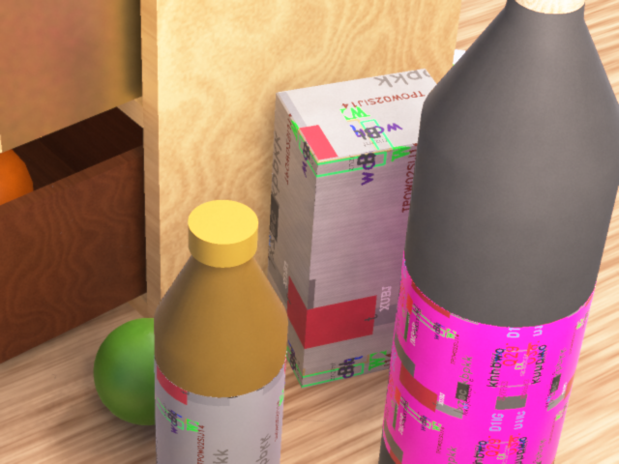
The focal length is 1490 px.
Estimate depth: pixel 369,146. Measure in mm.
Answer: Roughly 739 millimeters.
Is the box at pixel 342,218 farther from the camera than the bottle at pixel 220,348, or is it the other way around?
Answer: The box is further away.
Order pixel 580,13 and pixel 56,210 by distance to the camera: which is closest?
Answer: Looks like pixel 580,13.
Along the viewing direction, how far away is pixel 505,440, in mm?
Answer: It's about 693 millimeters away.
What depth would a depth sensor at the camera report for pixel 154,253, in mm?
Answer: That's 822 millimeters.
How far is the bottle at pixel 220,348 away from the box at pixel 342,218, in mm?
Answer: The distance is about 134 millimeters.
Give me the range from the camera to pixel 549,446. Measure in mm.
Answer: It's roughly 717 millimeters from the lens.
